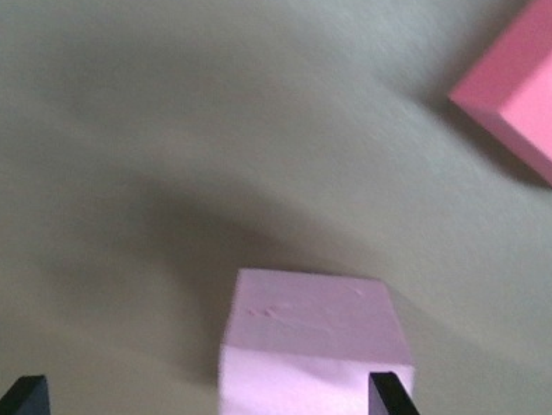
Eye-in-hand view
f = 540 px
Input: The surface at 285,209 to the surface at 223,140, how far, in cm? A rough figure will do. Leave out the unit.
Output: 4
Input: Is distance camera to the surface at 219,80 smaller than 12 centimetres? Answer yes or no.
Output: no
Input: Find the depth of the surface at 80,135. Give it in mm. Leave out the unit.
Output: 216
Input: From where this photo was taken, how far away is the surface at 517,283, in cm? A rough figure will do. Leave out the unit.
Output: 22
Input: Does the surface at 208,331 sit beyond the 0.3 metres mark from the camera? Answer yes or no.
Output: no
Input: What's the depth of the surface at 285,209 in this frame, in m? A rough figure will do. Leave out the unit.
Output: 0.22
